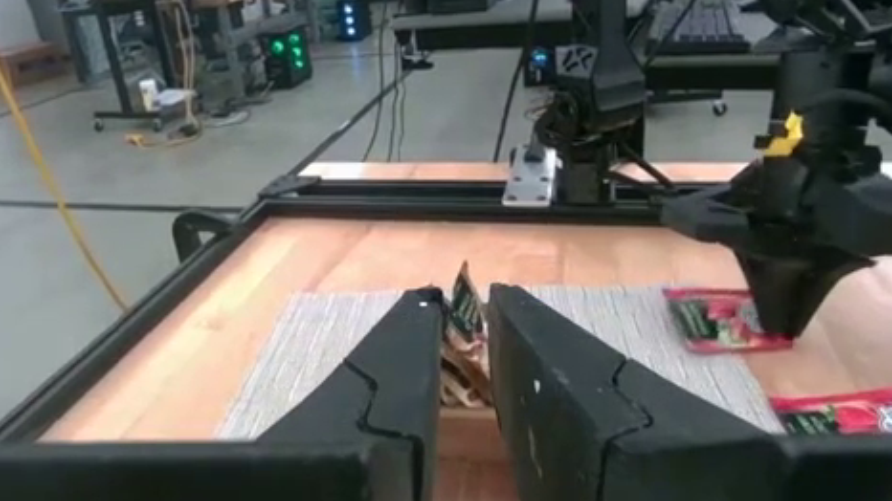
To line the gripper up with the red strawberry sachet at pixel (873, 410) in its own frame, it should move 27.7 centimetres to the right and 19.5 centimetres down.
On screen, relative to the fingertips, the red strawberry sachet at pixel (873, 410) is lower.
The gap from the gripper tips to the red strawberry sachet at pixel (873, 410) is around 39.8 centimetres.
